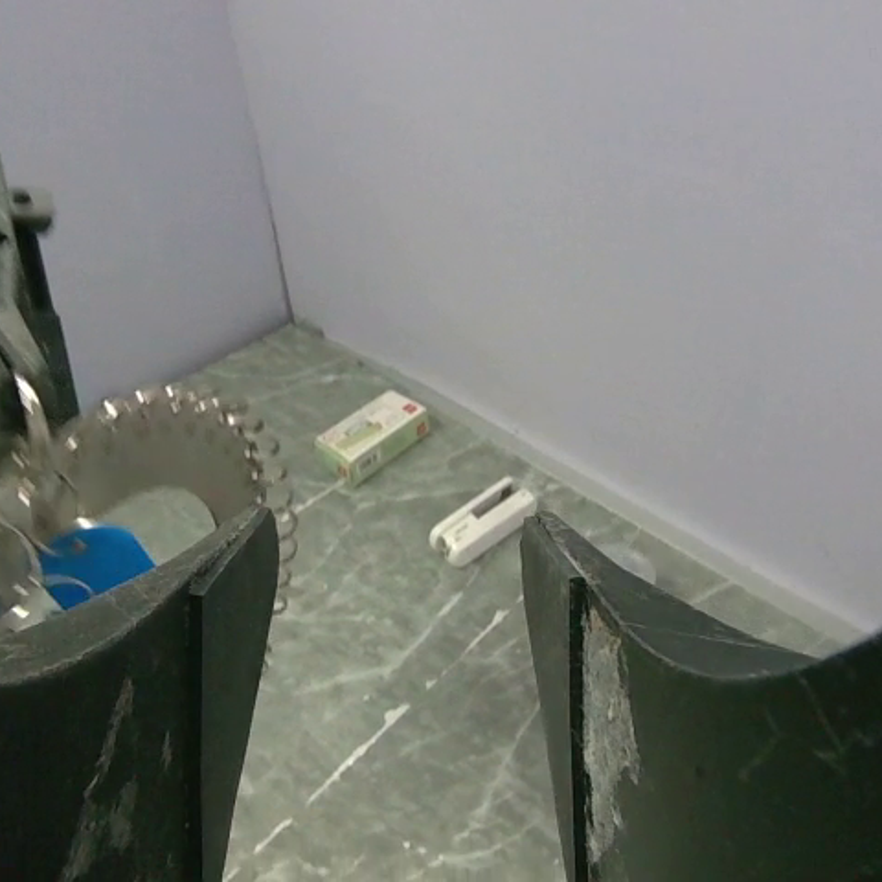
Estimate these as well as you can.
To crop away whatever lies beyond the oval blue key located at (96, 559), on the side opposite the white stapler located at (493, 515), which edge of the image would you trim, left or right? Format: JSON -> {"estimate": "left"}
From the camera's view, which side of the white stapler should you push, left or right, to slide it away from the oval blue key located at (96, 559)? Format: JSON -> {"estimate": "left"}
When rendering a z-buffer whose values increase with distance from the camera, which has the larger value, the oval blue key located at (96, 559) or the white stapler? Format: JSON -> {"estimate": "the white stapler"}
